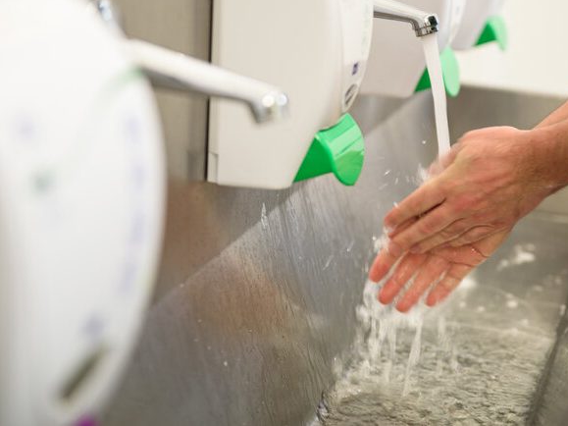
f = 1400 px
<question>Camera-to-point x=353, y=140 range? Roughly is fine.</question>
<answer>1.4 meters</answer>
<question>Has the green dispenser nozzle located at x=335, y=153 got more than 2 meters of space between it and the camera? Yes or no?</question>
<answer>No</answer>
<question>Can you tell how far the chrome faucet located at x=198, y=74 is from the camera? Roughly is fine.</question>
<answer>1.0 meters</answer>
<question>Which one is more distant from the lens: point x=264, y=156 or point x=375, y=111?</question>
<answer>Point x=375, y=111</answer>
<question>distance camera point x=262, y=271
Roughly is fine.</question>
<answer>1.6 meters</answer>
